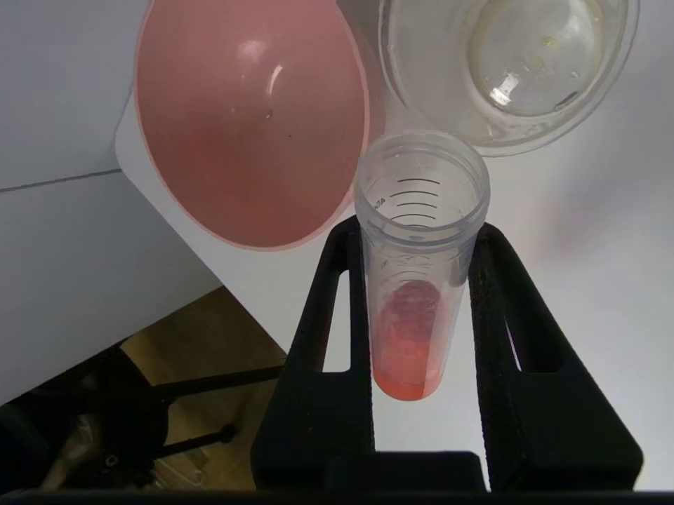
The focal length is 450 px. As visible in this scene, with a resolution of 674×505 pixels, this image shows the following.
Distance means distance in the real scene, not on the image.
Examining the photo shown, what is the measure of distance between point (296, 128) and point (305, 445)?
25.8 cm

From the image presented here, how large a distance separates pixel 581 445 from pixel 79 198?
45.4cm

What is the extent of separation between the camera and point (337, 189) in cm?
27.6

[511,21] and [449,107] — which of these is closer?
[511,21]

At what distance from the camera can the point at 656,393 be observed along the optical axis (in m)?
0.247

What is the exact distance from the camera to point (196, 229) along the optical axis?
0.391m

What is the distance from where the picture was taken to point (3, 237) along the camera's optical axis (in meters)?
0.391

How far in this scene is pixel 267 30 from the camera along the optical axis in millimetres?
275

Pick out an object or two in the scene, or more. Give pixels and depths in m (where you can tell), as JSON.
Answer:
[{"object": "beaker", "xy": [514, 71]}, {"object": "tube", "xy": [416, 294], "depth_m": 0.118}]

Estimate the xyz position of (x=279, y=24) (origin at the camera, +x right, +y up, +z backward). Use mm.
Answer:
(-33, 134, -268)

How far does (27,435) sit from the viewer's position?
0.886m

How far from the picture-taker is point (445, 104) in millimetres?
258

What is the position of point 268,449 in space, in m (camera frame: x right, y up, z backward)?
(-0.010, -0.030, -0.069)

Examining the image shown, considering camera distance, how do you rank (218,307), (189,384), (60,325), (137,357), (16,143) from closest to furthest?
1. (16,143)
2. (60,325)
3. (189,384)
4. (218,307)
5. (137,357)

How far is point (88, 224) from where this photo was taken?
46.4 cm

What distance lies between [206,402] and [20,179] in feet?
5.345

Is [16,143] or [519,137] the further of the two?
[16,143]

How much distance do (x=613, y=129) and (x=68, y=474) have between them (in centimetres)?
114.0
